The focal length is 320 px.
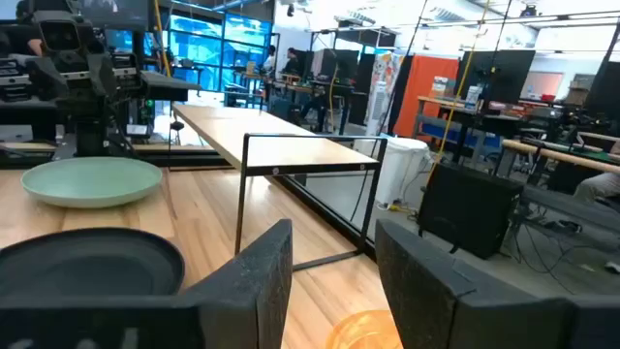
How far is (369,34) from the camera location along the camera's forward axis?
16.390 feet

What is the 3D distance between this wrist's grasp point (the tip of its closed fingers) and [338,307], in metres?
0.285

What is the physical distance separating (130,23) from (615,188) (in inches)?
134.40

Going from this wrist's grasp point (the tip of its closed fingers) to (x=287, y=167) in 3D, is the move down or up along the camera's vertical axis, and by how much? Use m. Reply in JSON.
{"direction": "up", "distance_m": 0.029}

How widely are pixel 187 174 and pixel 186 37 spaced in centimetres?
443.5

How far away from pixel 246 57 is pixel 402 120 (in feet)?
8.840

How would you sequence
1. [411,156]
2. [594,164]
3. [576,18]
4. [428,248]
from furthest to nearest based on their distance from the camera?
1. [576,18]
2. [411,156]
3. [594,164]
4. [428,248]

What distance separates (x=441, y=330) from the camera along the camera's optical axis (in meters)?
0.065

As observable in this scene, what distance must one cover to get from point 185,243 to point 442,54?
553.3cm

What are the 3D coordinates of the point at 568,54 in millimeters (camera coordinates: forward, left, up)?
(4146, -3480, 1630)

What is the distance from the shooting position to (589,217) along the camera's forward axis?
215.0 cm

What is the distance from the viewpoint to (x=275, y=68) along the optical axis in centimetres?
480.1

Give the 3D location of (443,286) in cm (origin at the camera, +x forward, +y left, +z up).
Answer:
(6.4, -2.8, -2.2)

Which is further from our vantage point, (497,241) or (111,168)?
(497,241)

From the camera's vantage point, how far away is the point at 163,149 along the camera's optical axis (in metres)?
0.766

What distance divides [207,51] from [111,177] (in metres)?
4.497

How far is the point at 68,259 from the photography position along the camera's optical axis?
35.3 centimetres

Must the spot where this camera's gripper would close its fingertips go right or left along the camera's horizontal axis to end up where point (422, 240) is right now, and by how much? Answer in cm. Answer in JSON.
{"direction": "right", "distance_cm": 2.1}

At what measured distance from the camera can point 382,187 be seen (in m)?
3.085

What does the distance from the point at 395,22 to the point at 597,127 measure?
3.395 metres

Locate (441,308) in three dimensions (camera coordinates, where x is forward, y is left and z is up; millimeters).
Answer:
(65, -28, -27)

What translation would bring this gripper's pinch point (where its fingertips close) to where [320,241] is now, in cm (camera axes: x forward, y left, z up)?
(39.2, -1.0, -8.5)

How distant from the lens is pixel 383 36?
16.399 ft

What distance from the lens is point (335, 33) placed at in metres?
4.991

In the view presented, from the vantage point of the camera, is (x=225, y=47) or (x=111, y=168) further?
(x=225, y=47)

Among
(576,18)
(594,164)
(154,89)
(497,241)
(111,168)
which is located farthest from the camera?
(576,18)

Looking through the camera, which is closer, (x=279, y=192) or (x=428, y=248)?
(x=428, y=248)
